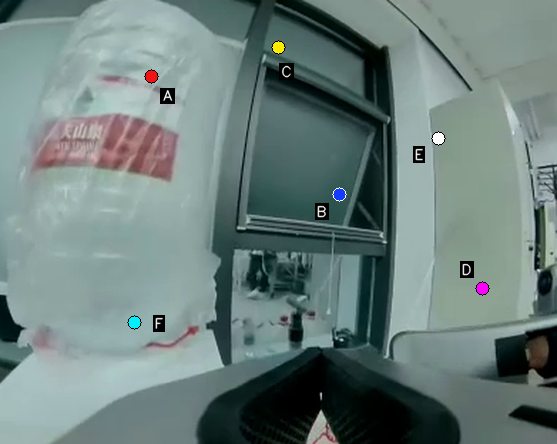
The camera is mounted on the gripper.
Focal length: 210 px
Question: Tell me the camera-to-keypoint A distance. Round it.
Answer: 8 inches

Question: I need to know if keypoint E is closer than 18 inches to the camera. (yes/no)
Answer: No

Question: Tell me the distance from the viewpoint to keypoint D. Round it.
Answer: 25 inches

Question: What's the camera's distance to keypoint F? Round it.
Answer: 8 inches

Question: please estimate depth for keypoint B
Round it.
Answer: 52 inches

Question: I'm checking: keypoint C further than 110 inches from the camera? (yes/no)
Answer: No

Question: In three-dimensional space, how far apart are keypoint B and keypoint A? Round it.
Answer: 49 inches

